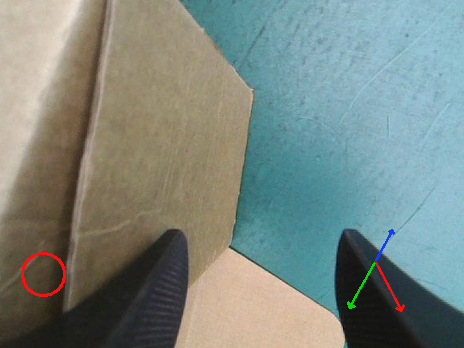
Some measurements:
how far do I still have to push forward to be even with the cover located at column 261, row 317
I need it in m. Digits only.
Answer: 0.103
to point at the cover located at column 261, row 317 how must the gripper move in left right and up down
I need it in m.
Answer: right: 0.002; down: 0.119
